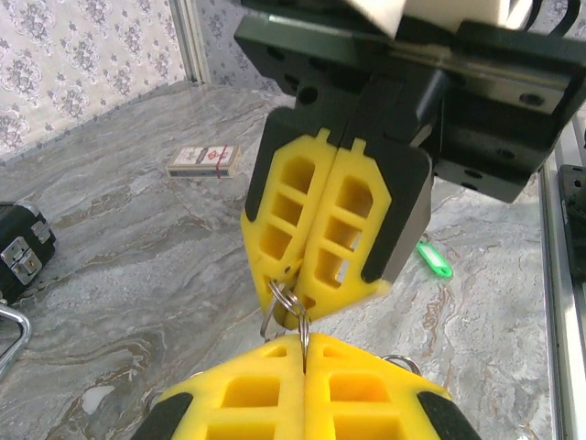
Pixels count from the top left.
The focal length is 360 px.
[request] If only the right half of the picture were kept, would the shiny metal handle be cropped out? Return JSON.
[reply] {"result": "yes"}
[request] Say someone nudges the shiny metal handle straight away from the middle of the picture. Would it slide right or left? Return JSON.
[reply] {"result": "left"}
